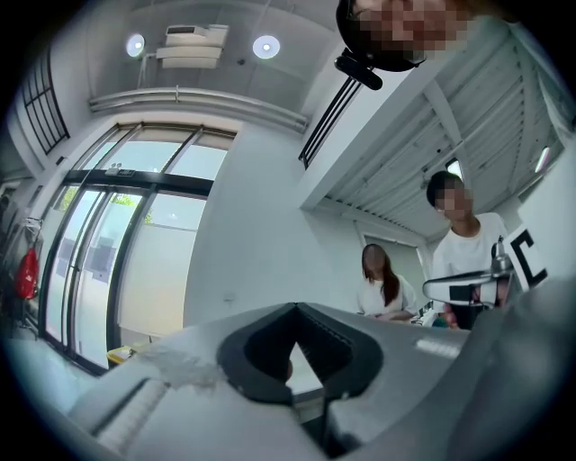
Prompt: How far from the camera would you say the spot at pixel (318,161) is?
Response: 1.532m

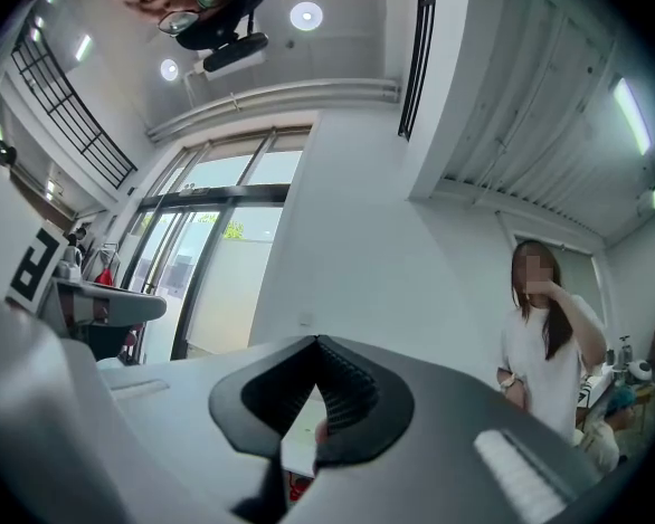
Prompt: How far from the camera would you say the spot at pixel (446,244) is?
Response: 1.271m

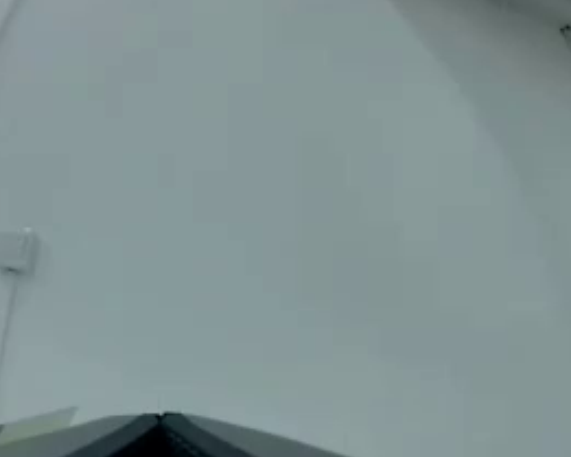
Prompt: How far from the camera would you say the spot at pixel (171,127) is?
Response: 0.679m

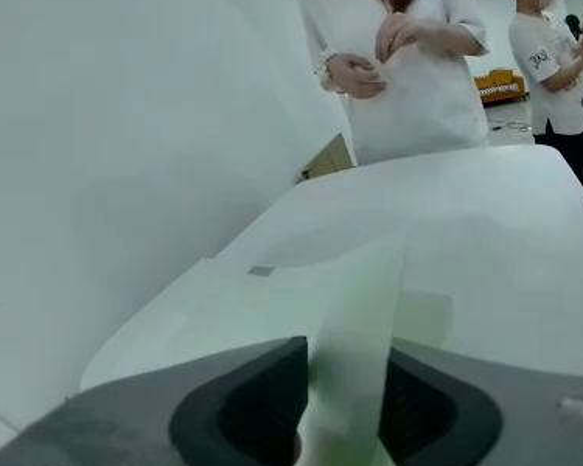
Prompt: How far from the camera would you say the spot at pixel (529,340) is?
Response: 0.109m

